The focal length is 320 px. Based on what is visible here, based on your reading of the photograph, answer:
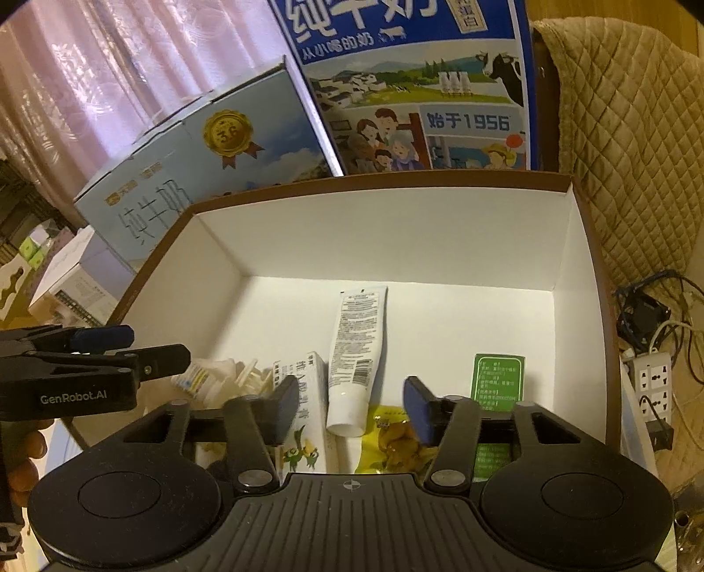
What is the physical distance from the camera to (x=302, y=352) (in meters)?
0.294

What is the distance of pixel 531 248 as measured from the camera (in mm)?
213

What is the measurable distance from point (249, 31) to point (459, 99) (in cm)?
108.7

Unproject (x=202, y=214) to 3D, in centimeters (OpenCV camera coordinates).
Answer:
(-15.1, -9.3, 30.3)

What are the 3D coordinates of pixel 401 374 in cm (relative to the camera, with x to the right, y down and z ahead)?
(3.9, 5.4, 25.0)

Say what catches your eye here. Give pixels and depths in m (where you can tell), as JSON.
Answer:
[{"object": "small white carton", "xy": [307, 396], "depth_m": 0.235}, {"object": "power strip", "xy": [653, 387]}, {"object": "white tube", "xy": [356, 343], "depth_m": 0.270}, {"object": "green box", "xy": [499, 374], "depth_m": 0.168}, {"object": "bottle", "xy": [198, 375], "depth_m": 0.246}, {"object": "yellow snack packet", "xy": [396, 435], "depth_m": 0.207}]

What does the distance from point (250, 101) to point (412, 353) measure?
256 millimetres

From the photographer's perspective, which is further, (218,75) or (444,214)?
(218,75)

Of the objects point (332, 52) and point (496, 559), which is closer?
point (496, 559)

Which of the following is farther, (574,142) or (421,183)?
(574,142)

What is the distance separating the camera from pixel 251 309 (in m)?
0.348

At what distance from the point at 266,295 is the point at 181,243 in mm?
109

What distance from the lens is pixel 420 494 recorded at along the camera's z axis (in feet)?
0.176

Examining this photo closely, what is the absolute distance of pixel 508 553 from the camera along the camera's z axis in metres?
0.036

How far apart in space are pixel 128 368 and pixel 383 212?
0.644ft

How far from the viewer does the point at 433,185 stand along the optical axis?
20.3 cm

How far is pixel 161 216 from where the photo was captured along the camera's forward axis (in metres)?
0.303

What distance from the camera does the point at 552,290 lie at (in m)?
0.240
